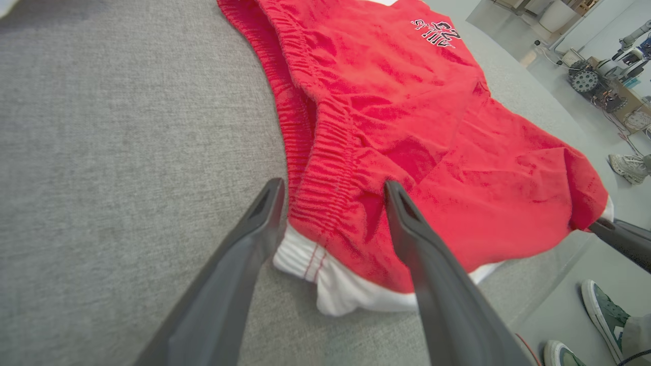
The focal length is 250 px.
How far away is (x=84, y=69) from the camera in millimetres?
109

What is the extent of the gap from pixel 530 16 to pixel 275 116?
15.773ft

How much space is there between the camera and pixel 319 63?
0.154 meters

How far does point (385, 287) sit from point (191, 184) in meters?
0.095

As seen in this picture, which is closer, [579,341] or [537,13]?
[579,341]

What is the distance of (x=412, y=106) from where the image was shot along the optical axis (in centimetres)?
16.1

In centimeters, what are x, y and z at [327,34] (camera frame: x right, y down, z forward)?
(0.2, -9.6, 16.7)

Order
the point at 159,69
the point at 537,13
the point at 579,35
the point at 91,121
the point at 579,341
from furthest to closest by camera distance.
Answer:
the point at 537,13 → the point at 579,35 → the point at 579,341 → the point at 159,69 → the point at 91,121

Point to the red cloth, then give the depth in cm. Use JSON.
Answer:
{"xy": [406, 101], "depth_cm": 16.2}

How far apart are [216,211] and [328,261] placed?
0.052 meters

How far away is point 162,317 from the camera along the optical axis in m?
0.084

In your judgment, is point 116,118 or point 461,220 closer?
point 116,118

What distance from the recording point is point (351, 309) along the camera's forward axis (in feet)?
0.342

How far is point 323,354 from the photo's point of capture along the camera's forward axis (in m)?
0.103

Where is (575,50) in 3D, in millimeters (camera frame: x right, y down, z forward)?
(2862, -1426, 2655)

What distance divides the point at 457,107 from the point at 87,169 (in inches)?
8.19

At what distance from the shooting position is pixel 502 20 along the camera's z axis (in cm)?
289.0

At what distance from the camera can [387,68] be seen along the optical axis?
193 mm
